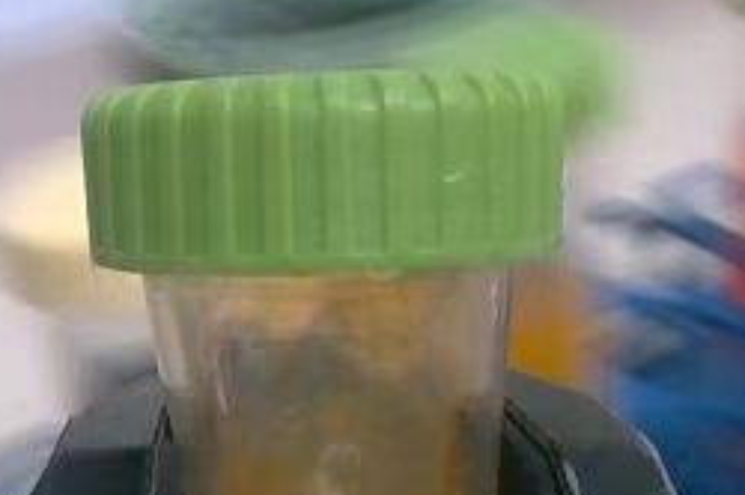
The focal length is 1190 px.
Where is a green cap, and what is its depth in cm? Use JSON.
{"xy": [400, 168], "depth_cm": 7.2}
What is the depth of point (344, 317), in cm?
7.6
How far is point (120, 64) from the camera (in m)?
0.56
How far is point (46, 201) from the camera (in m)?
0.17
